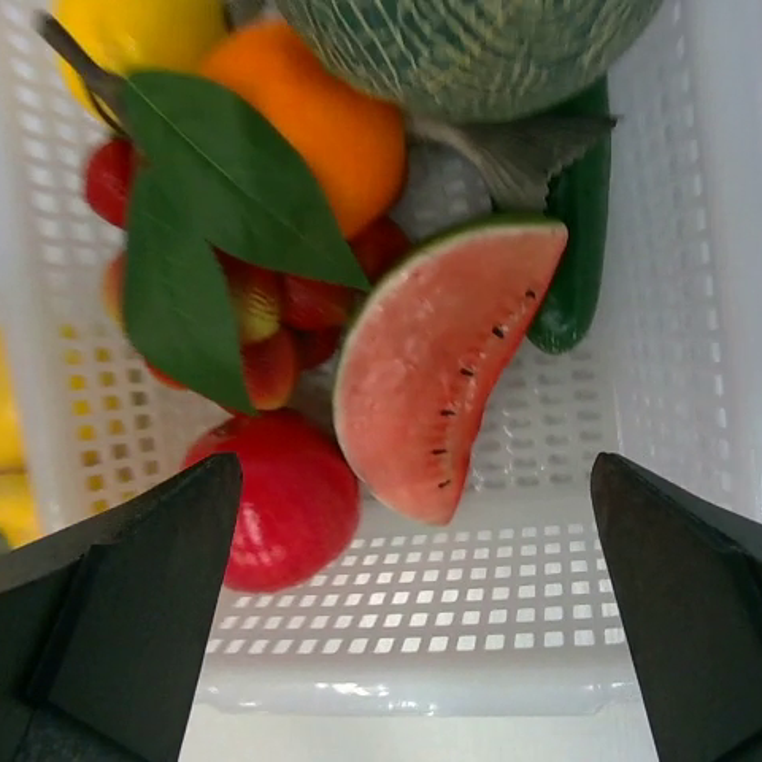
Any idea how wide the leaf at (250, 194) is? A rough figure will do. 4 centimetres
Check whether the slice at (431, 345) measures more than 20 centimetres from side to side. No
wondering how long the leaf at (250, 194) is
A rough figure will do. 8 centimetres
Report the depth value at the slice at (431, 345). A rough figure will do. 24 centimetres
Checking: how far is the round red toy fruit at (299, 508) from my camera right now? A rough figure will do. 25 centimetres
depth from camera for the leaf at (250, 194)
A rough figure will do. 19 centimetres
